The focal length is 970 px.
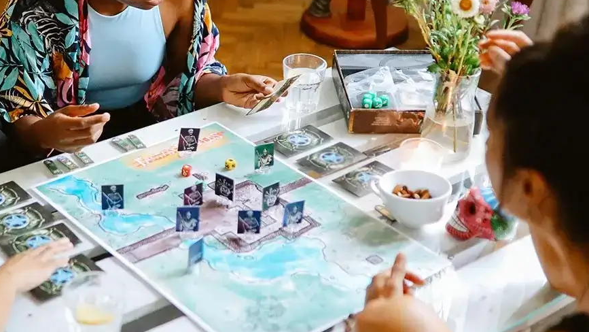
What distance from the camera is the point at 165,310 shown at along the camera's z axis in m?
1.27

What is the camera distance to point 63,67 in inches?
74.2

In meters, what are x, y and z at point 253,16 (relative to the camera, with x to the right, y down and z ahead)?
(-0.15, -0.55, 3.54)

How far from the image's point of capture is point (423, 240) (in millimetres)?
1492

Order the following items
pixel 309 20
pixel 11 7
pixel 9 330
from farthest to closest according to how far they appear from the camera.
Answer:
pixel 309 20, pixel 11 7, pixel 9 330

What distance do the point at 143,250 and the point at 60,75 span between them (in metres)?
0.64

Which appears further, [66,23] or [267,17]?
[267,17]

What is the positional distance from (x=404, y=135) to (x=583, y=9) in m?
0.76

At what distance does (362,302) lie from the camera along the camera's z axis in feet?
4.35

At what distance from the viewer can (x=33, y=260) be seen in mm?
1282

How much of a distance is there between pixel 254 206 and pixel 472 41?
477mm

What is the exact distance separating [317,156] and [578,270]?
689 mm

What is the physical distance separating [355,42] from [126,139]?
174cm

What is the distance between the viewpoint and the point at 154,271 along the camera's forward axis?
135 cm

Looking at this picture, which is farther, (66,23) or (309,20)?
(309,20)

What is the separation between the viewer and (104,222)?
1443 millimetres

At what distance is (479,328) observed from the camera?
1.33 metres

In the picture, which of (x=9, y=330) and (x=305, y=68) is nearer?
(x=9, y=330)

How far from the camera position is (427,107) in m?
1.82

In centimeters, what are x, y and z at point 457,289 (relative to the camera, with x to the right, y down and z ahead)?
(23, 17, 140)

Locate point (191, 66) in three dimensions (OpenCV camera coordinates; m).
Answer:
(-0.21, -0.21, 1.99)

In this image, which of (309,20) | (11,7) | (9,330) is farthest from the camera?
(309,20)

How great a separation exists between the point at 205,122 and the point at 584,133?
0.94 meters
